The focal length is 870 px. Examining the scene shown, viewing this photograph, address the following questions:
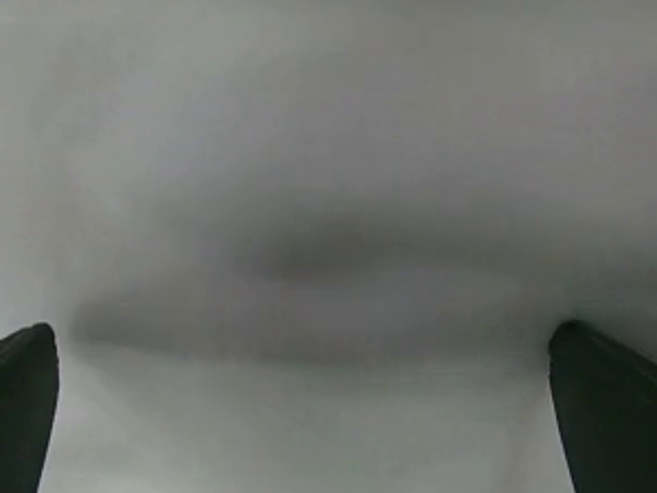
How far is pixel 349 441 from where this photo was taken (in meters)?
0.182

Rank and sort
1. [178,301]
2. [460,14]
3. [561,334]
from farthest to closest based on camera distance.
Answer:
[178,301], [561,334], [460,14]

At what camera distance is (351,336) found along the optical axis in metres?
0.166

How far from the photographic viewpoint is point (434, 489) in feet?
0.602

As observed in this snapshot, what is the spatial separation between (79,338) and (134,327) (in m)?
0.014

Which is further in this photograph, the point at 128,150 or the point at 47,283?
the point at 47,283

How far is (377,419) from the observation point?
0.579 ft

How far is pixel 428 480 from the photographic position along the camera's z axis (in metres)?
0.183

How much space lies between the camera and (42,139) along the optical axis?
0.158 metres

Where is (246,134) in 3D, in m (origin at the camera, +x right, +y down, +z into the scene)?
(-0.014, -0.019, 0.148)

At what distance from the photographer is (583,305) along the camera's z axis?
0.151 metres

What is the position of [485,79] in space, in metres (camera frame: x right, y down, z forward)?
(0.024, -0.026, 0.133)

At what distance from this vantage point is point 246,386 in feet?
0.591

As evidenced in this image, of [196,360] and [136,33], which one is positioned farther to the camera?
[196,360]

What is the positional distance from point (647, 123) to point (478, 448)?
0.075 metres

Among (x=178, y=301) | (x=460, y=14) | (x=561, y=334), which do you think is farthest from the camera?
(x=178, y=301)

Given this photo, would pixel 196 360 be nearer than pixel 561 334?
No

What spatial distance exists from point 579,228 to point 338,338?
5.1 centimetres

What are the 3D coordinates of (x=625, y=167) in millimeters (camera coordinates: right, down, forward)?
(46, -12, 135)

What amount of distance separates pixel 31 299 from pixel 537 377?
104 mm

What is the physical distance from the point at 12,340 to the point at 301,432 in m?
0.070

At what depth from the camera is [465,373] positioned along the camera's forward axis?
165 millimetres
